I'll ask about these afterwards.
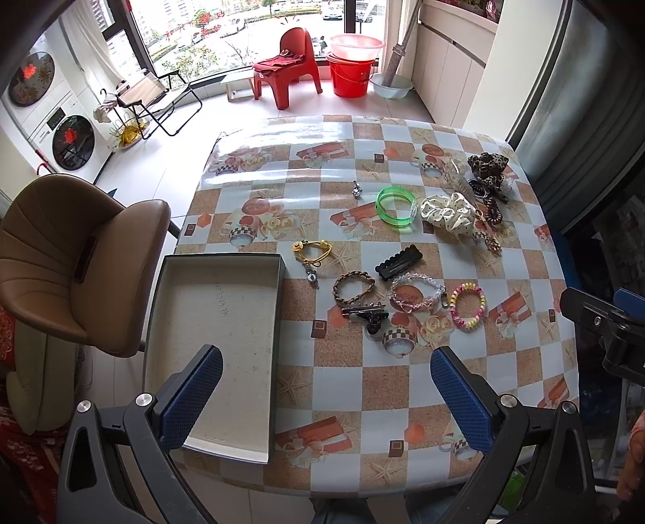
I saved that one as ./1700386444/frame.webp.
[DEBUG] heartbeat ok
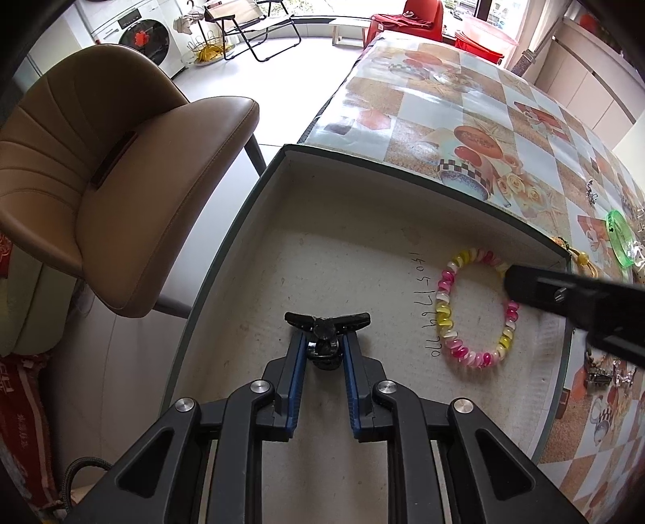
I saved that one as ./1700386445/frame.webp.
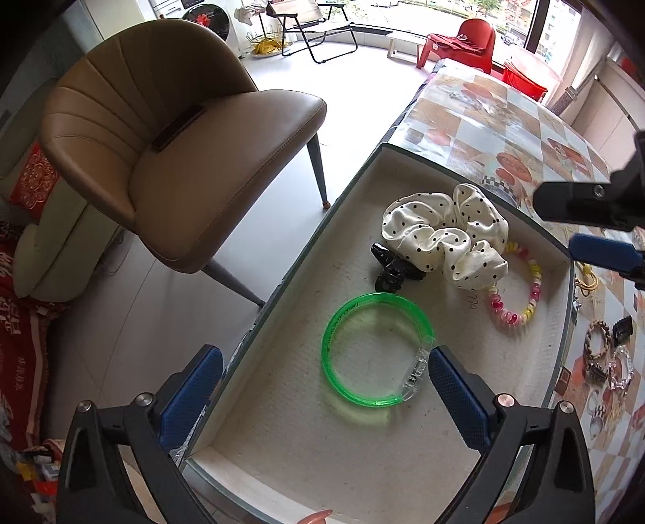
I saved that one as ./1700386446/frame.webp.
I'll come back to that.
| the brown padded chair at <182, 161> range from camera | 43.2 cm |
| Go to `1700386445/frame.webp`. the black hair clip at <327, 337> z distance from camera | 11.5 cm |
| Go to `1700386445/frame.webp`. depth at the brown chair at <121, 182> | 36.1 cm |
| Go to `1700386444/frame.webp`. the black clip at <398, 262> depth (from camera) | 37.6 cm |
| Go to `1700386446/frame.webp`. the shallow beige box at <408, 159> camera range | 18.8 cm |
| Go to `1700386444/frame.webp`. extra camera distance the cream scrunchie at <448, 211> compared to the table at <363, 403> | 6.7 cm |
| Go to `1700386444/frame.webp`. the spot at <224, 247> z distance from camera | 40.5 cm |
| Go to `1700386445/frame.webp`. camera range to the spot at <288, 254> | 15.1 cm |
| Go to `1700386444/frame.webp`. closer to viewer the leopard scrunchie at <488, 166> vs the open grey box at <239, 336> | the open grey box |
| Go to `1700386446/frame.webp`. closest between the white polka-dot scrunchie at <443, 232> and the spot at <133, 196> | the white polka-dot scrunchie at <443, 232> |
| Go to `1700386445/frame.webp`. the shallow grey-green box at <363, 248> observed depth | 14.9 cm |
